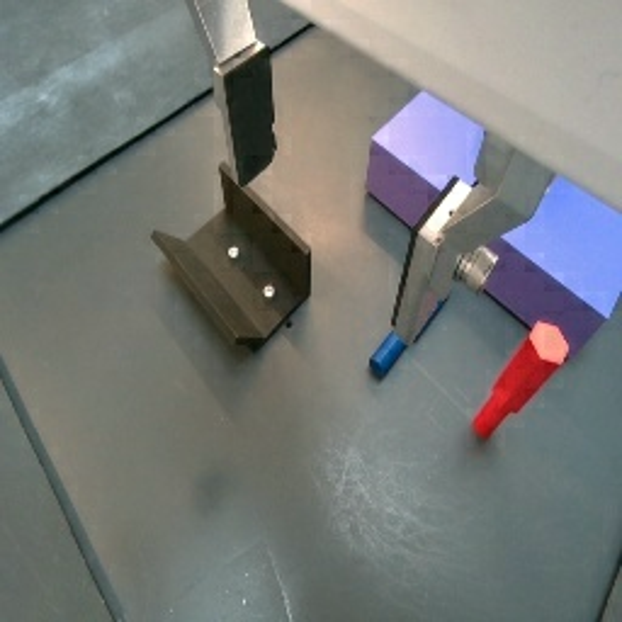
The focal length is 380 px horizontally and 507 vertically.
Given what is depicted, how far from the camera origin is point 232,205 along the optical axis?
0.382 meters

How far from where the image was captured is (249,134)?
0.163 meters

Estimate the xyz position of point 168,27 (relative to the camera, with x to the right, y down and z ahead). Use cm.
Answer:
(-16.8, -26.3, 46.6)

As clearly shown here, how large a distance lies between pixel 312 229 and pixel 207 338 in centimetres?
13.8

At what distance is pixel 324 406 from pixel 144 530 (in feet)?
0.489

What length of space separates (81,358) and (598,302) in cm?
42.6

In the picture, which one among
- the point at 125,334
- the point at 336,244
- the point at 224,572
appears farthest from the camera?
the point at 336,244

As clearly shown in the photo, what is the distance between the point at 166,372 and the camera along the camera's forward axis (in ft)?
1.058

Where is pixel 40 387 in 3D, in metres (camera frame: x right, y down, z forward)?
(-0.222, 0.049, 0.316)

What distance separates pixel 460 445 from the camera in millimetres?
297

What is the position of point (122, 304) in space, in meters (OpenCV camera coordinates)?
(-0.169, -0.004, 0.353)

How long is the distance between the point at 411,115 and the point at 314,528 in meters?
0.312

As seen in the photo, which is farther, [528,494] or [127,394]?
[127,394]

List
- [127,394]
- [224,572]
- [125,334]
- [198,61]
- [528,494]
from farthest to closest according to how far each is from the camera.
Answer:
[198,61] > [125,334] > [127,394] > [528,494] > [224,572]

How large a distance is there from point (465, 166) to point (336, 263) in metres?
0.140

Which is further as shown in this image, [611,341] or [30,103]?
[30,103]

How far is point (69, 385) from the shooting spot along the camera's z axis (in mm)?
317

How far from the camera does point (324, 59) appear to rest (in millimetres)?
534

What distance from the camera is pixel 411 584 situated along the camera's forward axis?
25.5cm

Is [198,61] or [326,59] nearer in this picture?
[198,61]

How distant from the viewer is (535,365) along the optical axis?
22.1 cm

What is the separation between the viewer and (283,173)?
431mm

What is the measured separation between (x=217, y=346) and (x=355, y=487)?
147 millimetres
